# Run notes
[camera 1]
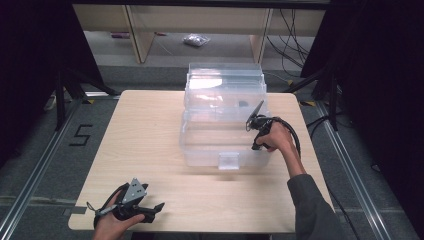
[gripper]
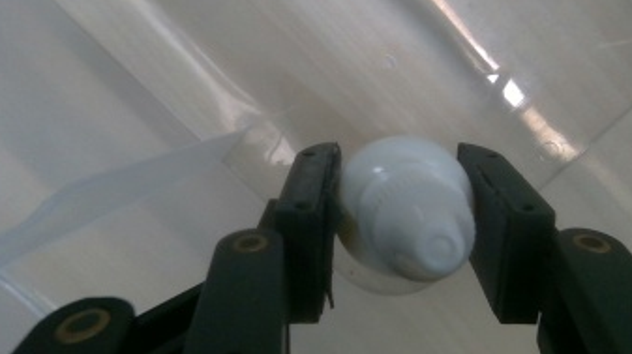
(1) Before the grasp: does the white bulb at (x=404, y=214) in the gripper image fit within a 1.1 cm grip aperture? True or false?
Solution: false
